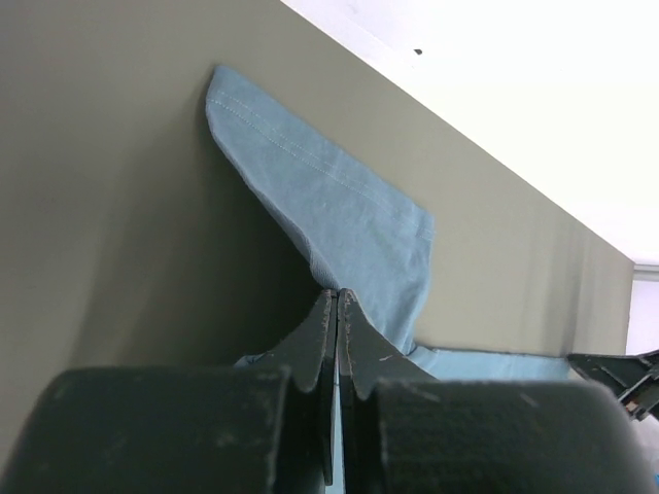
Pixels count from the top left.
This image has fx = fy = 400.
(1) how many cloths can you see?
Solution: There is one cloth.
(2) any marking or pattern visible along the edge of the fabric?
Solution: Yes, a light-coloured line of stitching runs along near its edge.
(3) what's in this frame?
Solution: A dark gripper is holding up a blue cloth above a plain grey-brown surface, with a white area at the upper right and part of a black mechanical device at the right edge.
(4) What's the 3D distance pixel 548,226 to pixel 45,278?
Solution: ~20.3 inches
